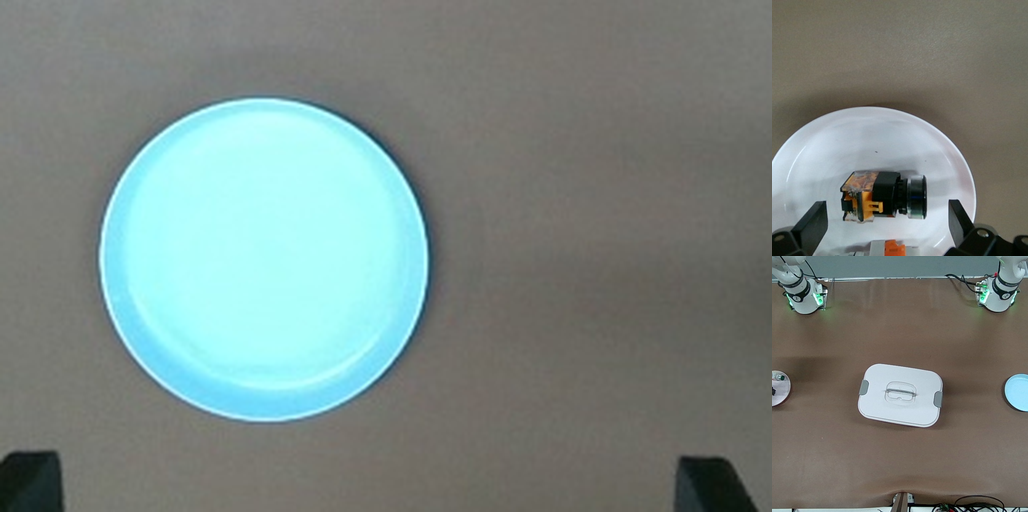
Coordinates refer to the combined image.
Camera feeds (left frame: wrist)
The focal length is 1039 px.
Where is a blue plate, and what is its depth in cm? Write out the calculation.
Location: (268, 265)
Endpoints: (100, 260), (428, 260)
Size in pixels = 428 - 100 = 328 px
Physical size: about 18.8 cm
Depth = focal length * physical size / size in pixels = 1039 * 18.8 / 328 = 59.6 cm
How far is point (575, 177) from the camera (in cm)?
60.1
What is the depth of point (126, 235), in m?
0.598
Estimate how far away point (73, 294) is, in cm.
60.6
